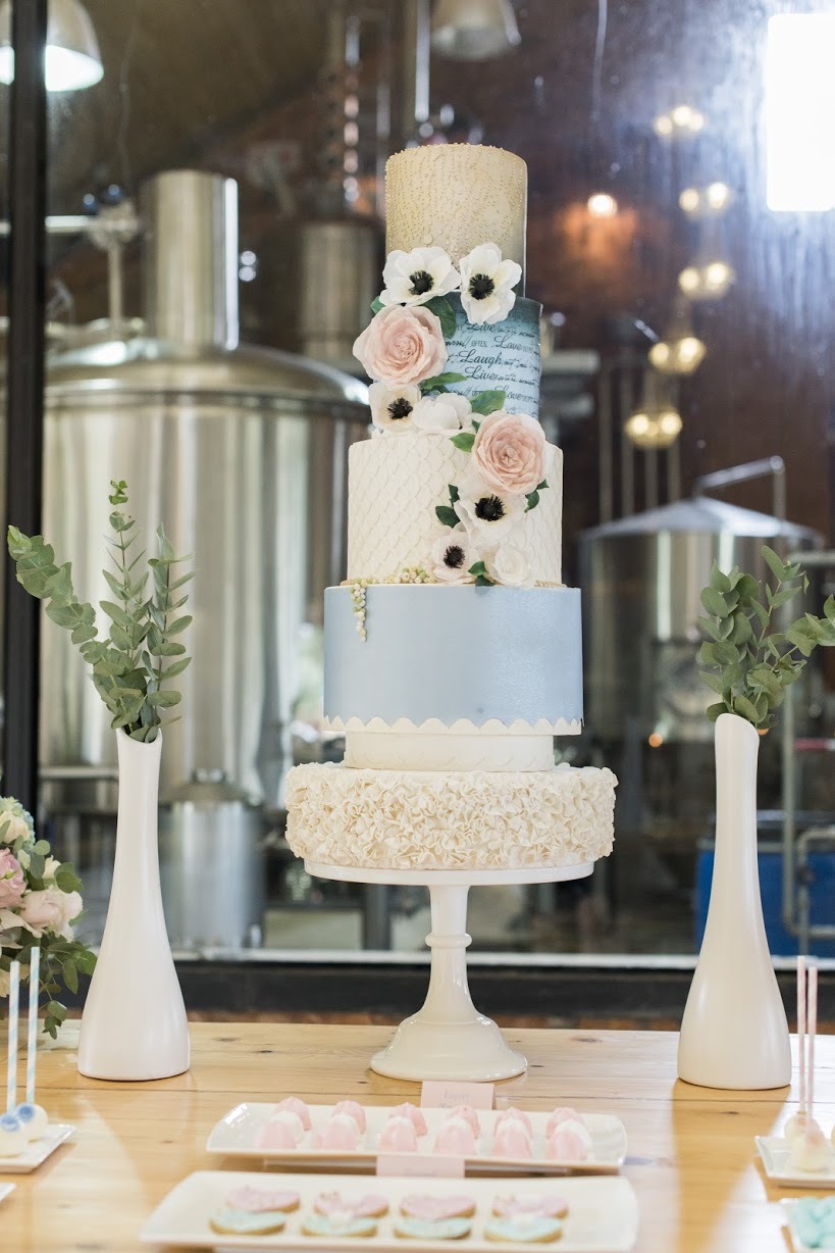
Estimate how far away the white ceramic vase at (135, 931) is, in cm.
171.8
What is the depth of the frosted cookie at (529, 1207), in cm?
128.3
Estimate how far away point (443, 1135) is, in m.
1.452
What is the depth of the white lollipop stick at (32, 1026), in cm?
156.2
